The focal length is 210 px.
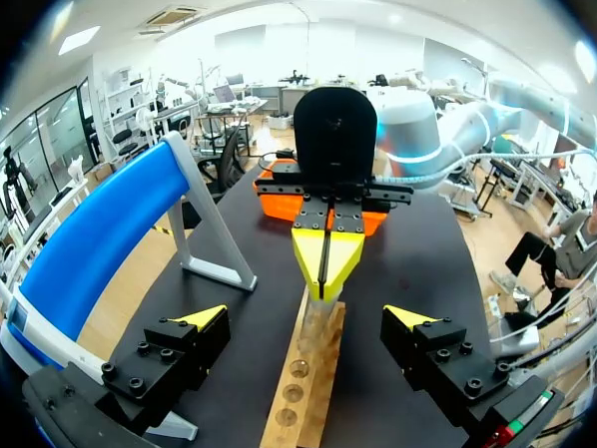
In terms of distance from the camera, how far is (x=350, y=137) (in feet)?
0.502

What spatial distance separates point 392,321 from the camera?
8.2cm

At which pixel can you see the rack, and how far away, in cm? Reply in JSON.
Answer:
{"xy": [301, 397], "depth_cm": 16.3}

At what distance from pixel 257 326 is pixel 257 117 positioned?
4.890m

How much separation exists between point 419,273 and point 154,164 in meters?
0.483

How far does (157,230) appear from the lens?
157.9 centimetres

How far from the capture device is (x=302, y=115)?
0.149 metres

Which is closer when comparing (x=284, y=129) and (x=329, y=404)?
(x=329, y=404)

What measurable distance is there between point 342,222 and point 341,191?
3.5 cm

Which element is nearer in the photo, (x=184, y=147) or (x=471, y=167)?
(x=184, y=147)

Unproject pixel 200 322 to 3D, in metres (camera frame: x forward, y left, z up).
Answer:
(0.079, 0.043, -0.043)

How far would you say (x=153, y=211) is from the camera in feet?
0.591

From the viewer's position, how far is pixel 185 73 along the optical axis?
90.20 inches

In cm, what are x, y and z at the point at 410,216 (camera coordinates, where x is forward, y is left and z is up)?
(52.6, -30.8, 2.4)

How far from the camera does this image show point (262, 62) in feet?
13.652

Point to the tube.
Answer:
(321,316)

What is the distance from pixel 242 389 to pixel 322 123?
1.105ft

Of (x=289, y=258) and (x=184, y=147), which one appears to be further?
(x=289, y=258)

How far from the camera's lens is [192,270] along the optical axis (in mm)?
378
